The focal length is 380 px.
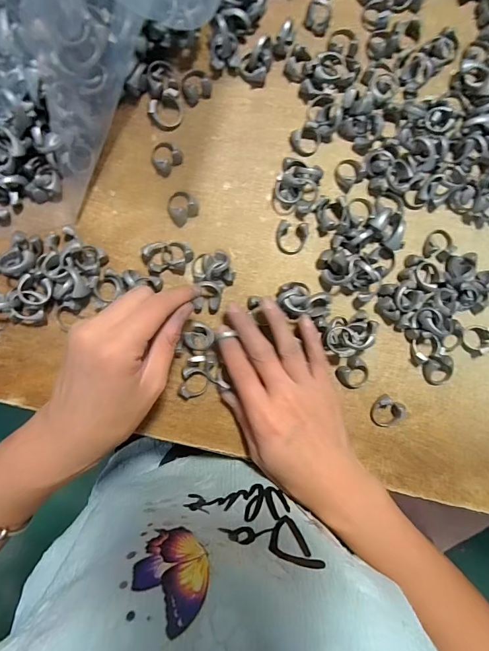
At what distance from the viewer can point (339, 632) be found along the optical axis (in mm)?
174

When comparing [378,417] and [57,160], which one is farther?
[378,417]

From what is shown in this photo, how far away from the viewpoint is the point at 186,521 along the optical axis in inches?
8.78

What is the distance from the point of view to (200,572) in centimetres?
18.4

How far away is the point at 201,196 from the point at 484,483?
337 mm

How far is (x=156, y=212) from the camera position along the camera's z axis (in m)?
0.304

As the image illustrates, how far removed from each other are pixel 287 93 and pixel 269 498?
0.312m

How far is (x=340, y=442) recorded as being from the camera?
27.9cm

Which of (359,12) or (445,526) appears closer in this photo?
(359,12)

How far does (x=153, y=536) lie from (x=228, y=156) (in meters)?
0.271

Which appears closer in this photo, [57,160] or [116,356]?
[116,356]

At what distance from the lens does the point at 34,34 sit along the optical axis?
0.842 feet

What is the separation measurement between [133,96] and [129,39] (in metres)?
0.038

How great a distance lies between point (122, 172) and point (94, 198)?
3.0 cm

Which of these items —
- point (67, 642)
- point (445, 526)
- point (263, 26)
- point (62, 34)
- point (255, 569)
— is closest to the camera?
point (67, 642)

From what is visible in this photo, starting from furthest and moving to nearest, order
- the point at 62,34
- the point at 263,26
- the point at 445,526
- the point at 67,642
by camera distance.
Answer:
the point at 445,526, the point at 263,26, the point at 62,34, the point at 67,642

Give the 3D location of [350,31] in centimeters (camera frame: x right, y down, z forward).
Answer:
(8.5, -23.6, 30.6)

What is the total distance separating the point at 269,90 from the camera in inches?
12.09

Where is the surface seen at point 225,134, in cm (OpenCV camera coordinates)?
(-1.5, -15.3, 30.5)

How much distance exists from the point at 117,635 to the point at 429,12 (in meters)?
0.461

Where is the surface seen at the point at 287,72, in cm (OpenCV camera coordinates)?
(3.4, -20.1, 30.4)

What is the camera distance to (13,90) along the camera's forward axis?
257mm

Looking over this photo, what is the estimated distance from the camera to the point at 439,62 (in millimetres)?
308
